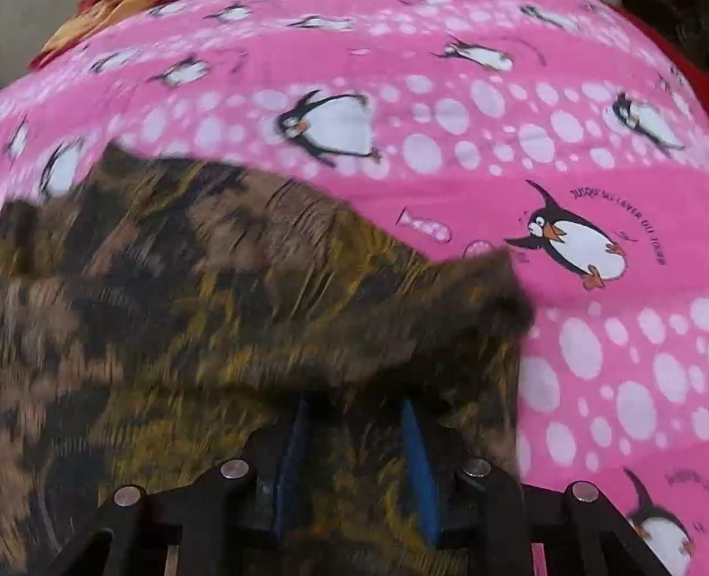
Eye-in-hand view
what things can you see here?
a dark patterned cloth, a pink sheet with cartoon animals on it, a bit of orange fabric and the gripper's two jaws.
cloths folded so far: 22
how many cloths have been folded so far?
22 cloths
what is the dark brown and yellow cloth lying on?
it's lying on the pink printed fabric.
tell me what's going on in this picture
a gripper is reaching over a dark, mottled piece of fabric spread on a pink penguin-print cloth.
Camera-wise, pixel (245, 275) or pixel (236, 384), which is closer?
pixel (236, 384)
